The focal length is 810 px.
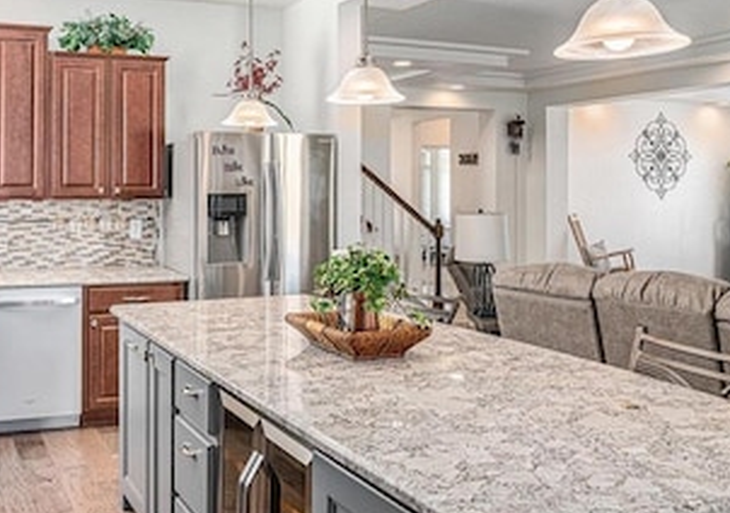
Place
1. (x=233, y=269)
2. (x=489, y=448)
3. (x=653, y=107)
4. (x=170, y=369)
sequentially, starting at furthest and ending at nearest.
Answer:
(x=653, y=107)
(x=233, y=269)
(x=170, y=369)
(x=489, y=448)

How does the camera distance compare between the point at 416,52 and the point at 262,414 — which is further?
the point at 416,52

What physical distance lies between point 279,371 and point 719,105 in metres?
9.41

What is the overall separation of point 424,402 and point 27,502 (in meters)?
2.19

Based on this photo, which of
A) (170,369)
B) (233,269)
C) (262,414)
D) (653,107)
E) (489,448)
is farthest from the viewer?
(653,107)

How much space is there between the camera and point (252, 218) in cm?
461

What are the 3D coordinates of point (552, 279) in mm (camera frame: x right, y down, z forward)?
(847, 102, 4071)

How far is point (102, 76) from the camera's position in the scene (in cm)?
453

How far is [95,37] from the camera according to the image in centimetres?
451

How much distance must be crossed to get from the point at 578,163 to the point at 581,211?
544mm

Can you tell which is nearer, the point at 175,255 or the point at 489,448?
the point at 489,448

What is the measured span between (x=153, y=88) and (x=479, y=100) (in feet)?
17.5

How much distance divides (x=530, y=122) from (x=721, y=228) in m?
2.78

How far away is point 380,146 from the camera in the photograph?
221 inches

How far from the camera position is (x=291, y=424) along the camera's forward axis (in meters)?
1.82

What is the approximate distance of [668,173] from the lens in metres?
10.1

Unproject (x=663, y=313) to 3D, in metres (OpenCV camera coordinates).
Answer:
(1.16, 0.22, 3.58)

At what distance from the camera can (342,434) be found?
5.67 feet

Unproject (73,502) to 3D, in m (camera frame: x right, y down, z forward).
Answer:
(-1.26, 1.07, 3.39)

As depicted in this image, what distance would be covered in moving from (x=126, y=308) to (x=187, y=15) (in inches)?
105

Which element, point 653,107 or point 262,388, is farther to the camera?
point 653,107

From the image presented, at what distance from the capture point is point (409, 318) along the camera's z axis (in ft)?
8.48

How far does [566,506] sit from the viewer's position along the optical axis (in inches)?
55.7
